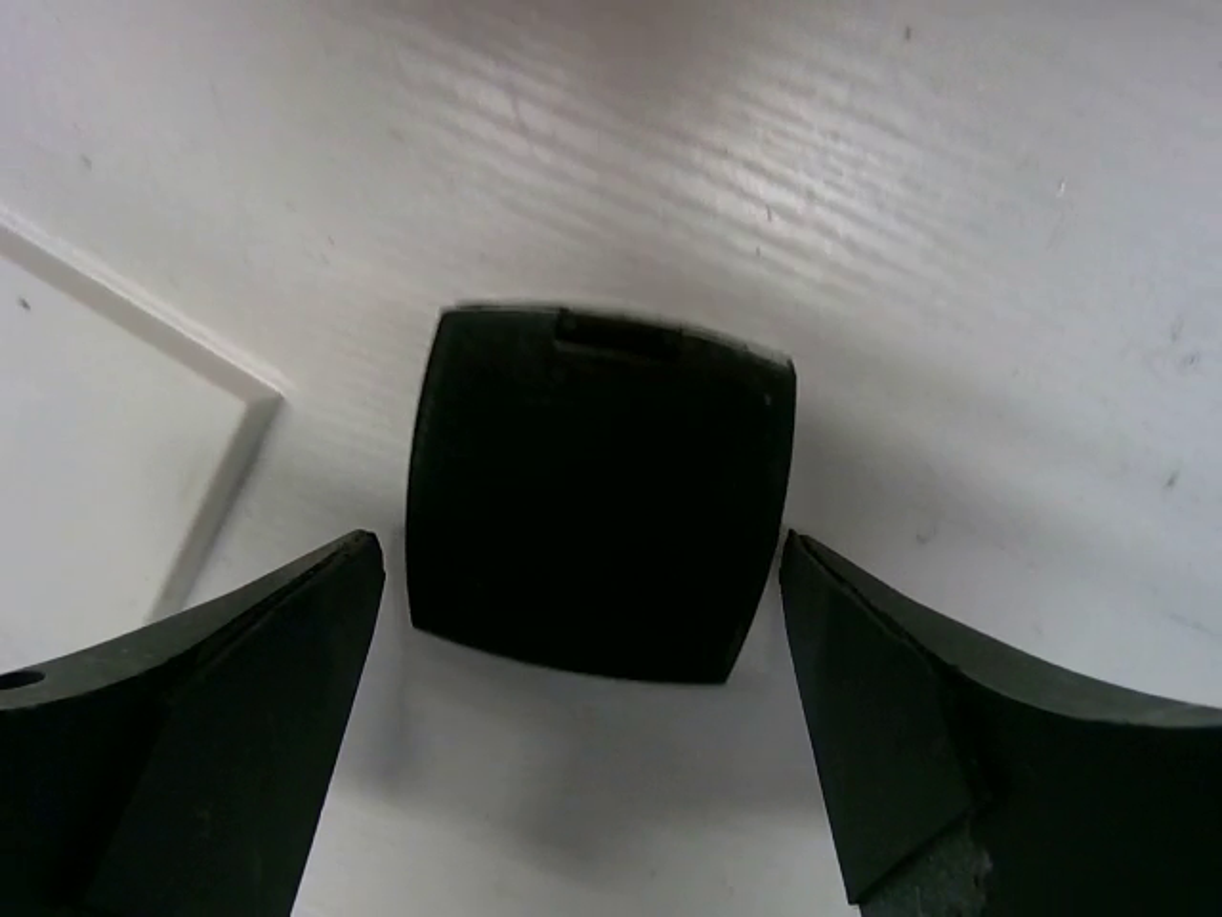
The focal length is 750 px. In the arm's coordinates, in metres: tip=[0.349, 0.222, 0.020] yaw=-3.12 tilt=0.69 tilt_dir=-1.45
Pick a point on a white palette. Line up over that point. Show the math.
White palette: at (134, 428)
Spot straight below the gripper: (579, 552)
Offset right in the picture ≈ -0.094 m
Offset up in the picture ≈ 0.023 m
Picture right, in the arm's axes = (cos(yaw), sin(yaw)) = (cos(-3.12), sin(-3.12)) = (-1.000, -0.022)
Picture up, in the arm's axes = (-sin(yaw), cos(yaw)) = (0.022, -1.000)
Move = offset right * picture right + offset up * picture up = -0.094 * (-1.000, -0.022) + 0.023 * (0.022, -1.000) = (0.095, -0.021) m
Target = tip + move = (0.349, 0.222) + (0.095, -0.021) = (0.444, 0.201) m
Distance to move = sqrt(0.095^2 + (-0.021)^2) = 0.097 m
Already lined up (within 0.02 m)? 0.097 >= 0.02, so no
